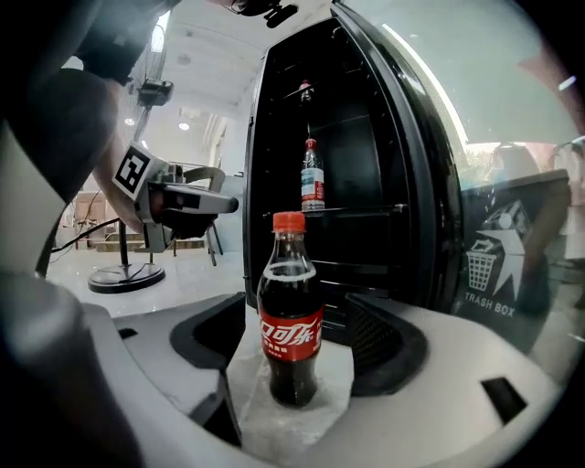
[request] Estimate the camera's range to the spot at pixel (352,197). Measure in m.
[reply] 0.493 meters
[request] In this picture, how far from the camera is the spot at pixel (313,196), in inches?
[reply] 14.3 inches
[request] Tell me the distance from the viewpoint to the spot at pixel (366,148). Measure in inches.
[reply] 17.6 inches
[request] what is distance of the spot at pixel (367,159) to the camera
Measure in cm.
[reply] 44.9 centimeters
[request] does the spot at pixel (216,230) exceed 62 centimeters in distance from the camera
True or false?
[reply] true
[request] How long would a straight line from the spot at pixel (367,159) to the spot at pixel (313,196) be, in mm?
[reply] 296 millimeters
